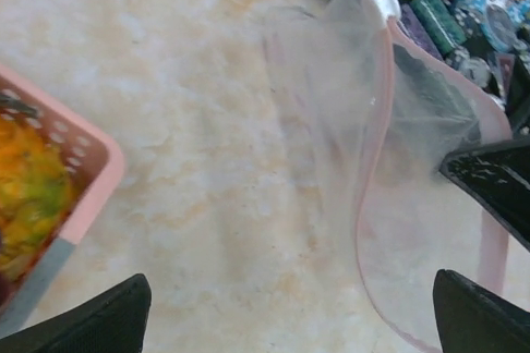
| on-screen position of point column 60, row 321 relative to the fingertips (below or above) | Below. |
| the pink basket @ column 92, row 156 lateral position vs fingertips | Left 12 centimetres. |
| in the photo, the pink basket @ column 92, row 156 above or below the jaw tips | Above. |
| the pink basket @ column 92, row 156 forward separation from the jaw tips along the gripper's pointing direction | 13 centimetres. |
